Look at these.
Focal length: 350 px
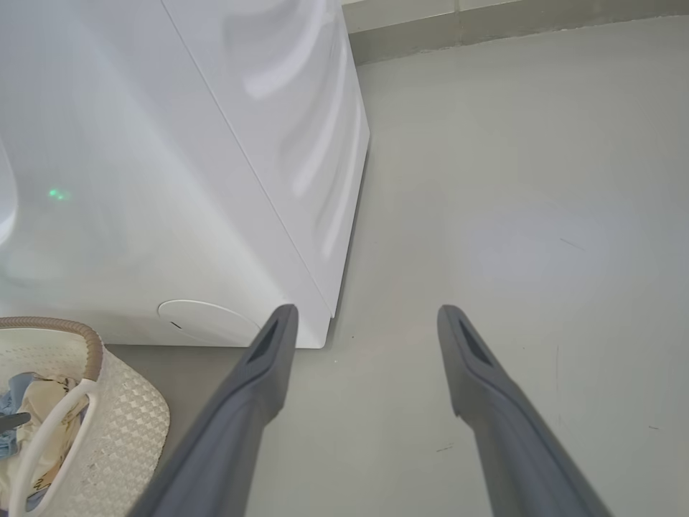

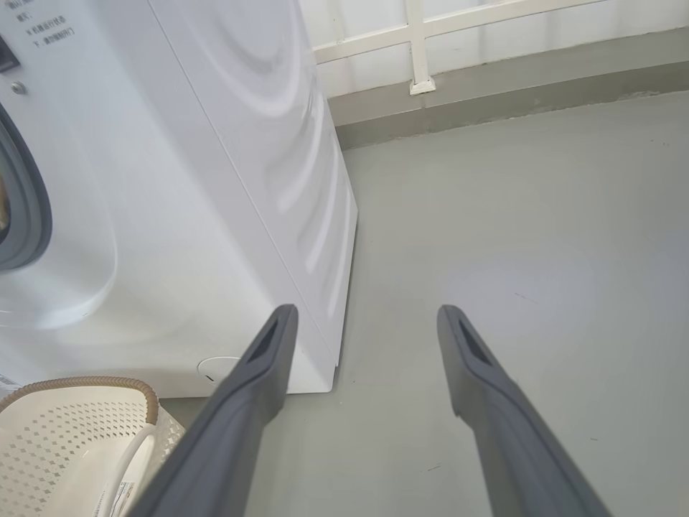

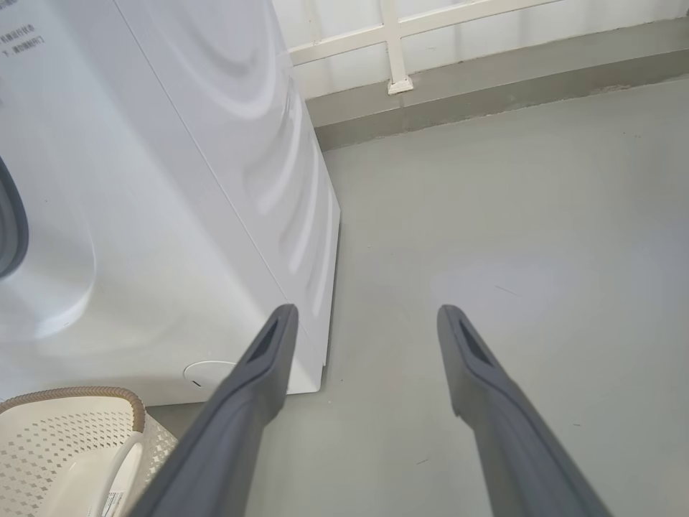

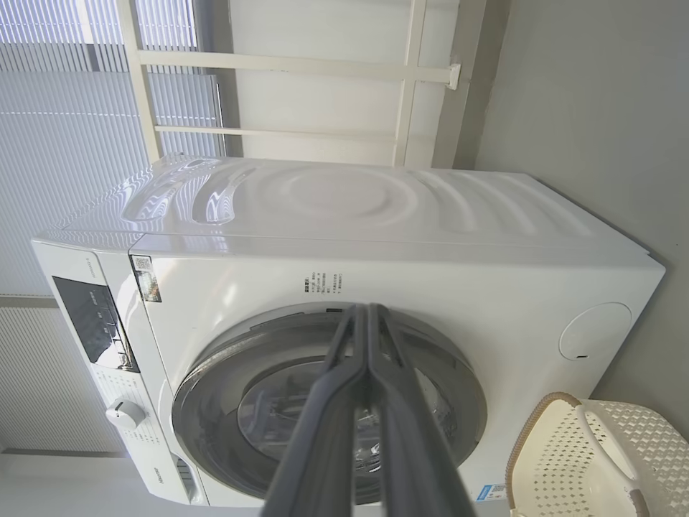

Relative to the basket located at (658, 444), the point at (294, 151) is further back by seventy-eight centimetres.
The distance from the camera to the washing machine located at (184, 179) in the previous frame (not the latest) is twenty-five centimetres.
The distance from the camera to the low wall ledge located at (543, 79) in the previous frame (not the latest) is seventy-nine centimetres.
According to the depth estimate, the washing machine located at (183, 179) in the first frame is twenty centimetres from the camera.
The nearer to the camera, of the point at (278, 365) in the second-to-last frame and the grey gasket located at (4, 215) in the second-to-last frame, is the point at (278, 365) in the second-to-last frame.
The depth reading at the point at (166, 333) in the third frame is thirty-seven centimetres.
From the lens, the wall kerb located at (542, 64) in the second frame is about eighty-five centimetres away.
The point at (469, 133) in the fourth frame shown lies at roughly ninety-five centimetres from the camera.
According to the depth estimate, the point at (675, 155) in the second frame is sixty-one centimetres from the camera.
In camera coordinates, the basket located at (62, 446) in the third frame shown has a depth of forty-nine centimetres.
